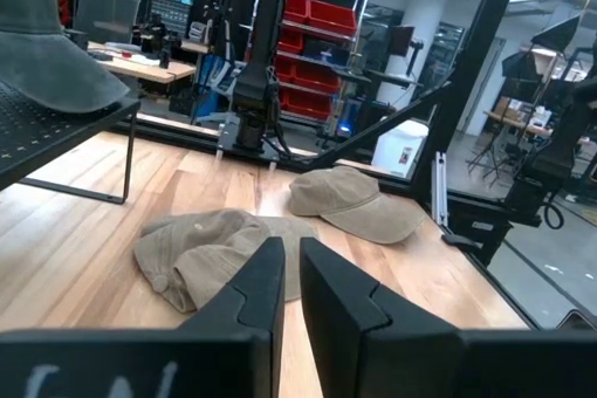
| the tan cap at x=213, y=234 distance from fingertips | 290 mm |
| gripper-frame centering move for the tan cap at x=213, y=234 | left 58 mm, then down 121 mm |
